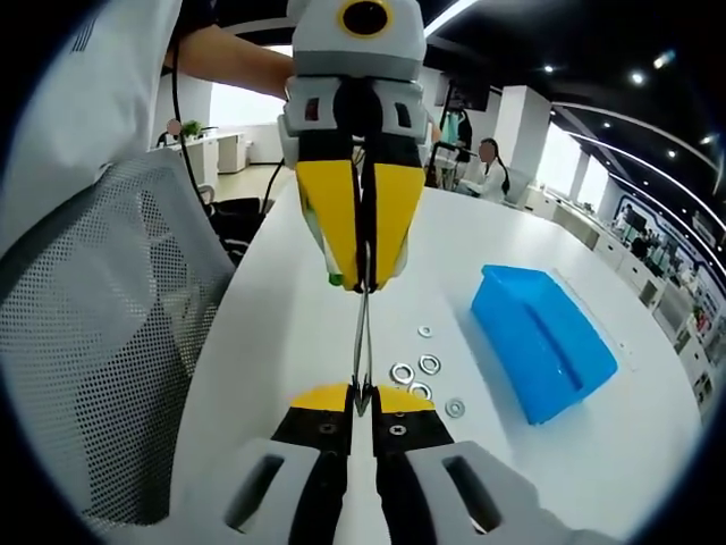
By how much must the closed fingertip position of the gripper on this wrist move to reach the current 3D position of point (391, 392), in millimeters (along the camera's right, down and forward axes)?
(8, -11, -27)

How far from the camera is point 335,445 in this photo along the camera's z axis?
6.0 cm

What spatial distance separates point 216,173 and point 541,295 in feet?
12.27

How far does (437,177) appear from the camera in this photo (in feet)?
6.97

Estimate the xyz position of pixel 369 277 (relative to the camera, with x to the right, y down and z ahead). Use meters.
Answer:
(0.002, 0.000, 0.080)

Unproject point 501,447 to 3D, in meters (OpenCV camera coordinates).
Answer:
(0.102, 0.126, 0.122)

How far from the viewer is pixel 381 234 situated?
0.263 ft

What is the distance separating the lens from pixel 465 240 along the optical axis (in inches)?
16.23

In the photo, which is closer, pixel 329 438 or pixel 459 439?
pixel 329 438

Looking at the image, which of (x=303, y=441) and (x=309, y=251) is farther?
(x=309, y=251)

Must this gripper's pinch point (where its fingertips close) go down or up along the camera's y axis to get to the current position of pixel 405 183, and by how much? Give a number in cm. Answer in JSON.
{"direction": "up", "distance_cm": 9.8}

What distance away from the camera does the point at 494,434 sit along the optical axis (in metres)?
0.13

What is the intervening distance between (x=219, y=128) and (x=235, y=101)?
23.11 inches

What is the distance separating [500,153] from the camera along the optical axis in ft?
10.64

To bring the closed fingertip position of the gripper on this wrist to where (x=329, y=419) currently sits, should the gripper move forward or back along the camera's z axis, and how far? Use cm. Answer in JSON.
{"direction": "back", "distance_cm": 5.1}

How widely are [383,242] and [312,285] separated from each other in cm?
17.7

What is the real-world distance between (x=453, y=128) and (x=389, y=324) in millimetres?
1929

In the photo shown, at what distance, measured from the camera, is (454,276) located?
303mm

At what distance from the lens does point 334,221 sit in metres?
0.08

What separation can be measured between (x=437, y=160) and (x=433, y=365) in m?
2.24

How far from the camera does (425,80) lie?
291.4cm

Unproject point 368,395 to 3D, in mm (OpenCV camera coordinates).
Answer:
(2, 59, 111)

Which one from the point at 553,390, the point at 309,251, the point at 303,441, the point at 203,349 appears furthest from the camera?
the point at 309,251

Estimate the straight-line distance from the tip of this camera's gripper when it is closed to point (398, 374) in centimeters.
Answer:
5.5

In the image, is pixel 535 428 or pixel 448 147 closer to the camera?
pixel 535 428

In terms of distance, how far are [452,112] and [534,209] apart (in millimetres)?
2060

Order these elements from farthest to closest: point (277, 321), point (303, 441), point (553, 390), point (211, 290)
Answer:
point (211, 290) → point (277, 321) → point (553, 390) → point (303, 441)
